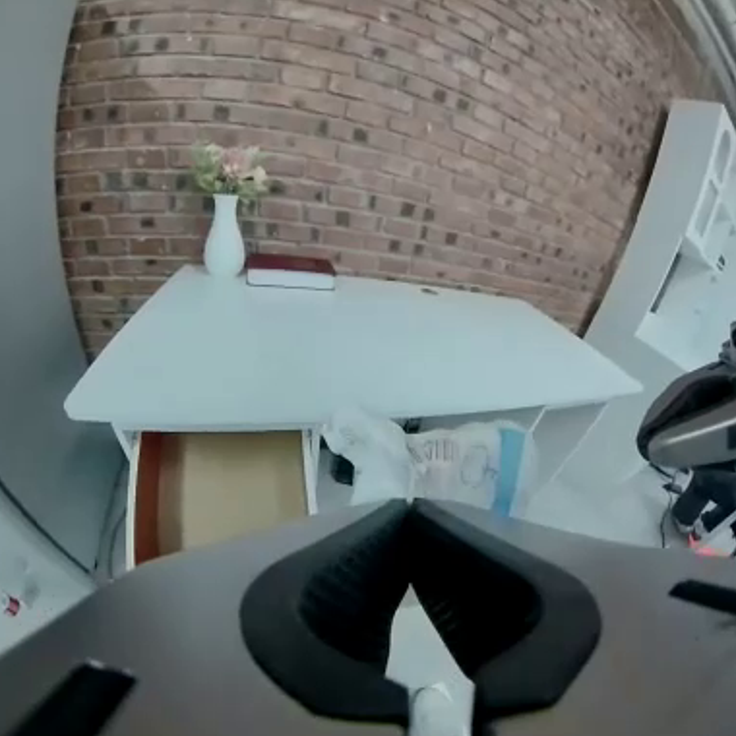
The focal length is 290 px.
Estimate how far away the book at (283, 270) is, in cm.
75.7
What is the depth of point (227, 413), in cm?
34.5
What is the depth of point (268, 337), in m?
0.515
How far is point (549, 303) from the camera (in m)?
1.377
